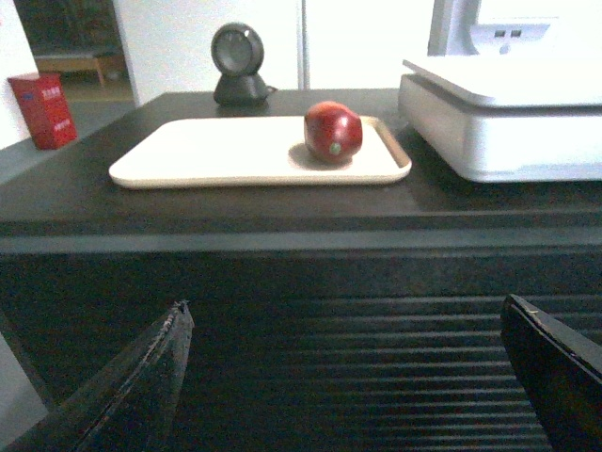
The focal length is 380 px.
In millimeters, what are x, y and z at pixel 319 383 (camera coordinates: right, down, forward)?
(9, 156, 392)

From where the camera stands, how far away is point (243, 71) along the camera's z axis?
66.7cm

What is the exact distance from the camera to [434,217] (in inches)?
12.20

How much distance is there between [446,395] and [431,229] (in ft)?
0.669

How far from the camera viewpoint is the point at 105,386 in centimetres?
7.0

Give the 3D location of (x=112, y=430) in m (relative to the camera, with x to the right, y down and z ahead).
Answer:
(-0.036, 0.036, 0.067)

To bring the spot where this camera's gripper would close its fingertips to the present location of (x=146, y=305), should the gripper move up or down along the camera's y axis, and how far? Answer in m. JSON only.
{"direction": "down", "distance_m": 0.044}

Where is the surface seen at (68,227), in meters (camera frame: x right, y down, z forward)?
(-0.206, -0.006, 0.318)

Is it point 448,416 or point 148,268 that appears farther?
point 448,416

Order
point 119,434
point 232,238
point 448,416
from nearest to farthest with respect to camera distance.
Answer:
point 119,434 < point 232,238 < point 448,416

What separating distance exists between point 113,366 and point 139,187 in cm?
32.6

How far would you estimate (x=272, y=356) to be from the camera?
370 mm

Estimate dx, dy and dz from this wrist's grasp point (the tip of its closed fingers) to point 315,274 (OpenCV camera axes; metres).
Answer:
(-0.005, 0.012, 0.228)

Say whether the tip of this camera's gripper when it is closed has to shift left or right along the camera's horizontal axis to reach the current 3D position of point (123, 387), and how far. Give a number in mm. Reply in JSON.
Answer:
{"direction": "left", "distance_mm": 44}

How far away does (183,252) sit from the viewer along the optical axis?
0.321 meters

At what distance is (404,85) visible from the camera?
1.654 feet

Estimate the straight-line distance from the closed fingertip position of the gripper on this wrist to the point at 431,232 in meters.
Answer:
0.237

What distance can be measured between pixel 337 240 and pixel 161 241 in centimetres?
15.0

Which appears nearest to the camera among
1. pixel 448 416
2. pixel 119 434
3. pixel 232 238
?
pixel 119 434

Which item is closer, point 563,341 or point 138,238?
point 563,341

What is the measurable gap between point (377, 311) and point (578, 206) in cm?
19.1

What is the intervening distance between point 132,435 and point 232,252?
0.824 ft

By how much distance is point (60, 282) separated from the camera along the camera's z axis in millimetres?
336

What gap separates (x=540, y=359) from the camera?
83 millimetres

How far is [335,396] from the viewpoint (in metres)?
0.402

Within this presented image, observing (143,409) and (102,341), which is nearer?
(143,409)

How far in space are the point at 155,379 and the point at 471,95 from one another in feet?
1.018
